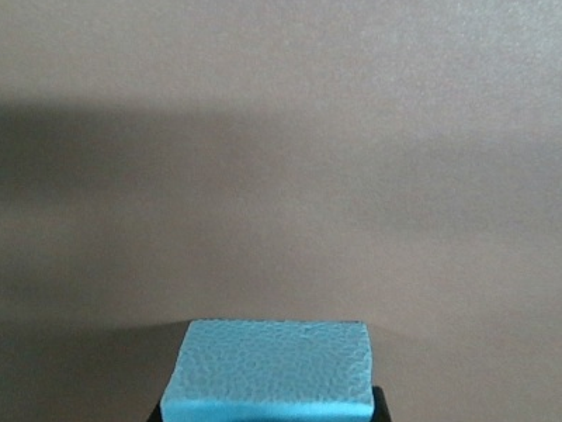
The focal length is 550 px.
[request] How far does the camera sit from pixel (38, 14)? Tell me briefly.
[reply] 16.2cm or so.
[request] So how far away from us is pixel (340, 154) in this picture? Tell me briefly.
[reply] Estimated at 16.9cm.
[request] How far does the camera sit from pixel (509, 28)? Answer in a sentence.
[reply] The depth is 15.9cm.
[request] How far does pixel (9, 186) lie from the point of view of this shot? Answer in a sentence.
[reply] Its depth is about 17.6cm.
